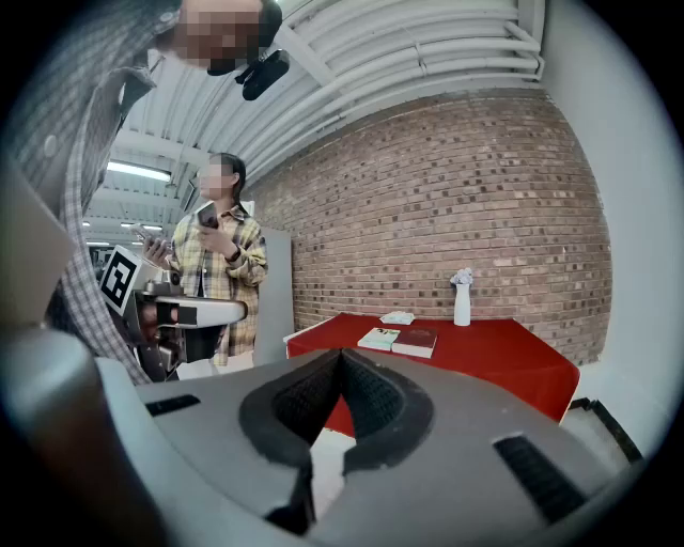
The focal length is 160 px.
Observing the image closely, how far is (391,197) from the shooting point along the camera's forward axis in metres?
1.086

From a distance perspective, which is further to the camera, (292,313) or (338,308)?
(292,313)

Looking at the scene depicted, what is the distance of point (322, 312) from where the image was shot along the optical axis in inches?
55.63

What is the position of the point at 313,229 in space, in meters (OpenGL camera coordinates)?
(-0.254, 0.390, -1.467)

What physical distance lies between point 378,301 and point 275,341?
3.140ft

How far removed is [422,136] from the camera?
93.0 cm

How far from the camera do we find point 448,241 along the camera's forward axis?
89.9 centimetres

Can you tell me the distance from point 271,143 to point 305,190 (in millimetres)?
847

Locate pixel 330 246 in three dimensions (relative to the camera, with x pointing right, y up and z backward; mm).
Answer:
(-87, 212, -1368)

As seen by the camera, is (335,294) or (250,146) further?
(250,146)

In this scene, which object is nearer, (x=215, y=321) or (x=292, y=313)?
(x=215, y=321)

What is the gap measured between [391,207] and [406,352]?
3.074 ft

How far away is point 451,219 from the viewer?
0.883 metres

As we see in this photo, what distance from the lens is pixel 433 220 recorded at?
3.097 feet

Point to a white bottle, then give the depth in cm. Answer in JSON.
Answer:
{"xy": [463, 298], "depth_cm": 76.5}

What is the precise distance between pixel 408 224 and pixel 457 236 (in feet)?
1.075

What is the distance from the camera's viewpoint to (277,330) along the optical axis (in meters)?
1.338

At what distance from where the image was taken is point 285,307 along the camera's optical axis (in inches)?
56.95
